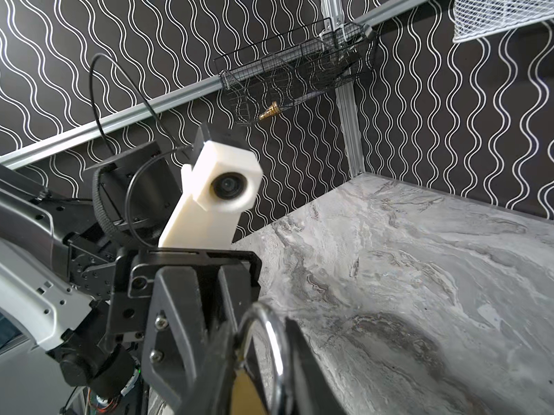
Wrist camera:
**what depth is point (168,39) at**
506 mm.

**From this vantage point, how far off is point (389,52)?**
591 mm.

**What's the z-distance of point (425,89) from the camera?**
557 mm.

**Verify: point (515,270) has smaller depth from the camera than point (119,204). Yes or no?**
No.

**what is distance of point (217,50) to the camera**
557 mm.

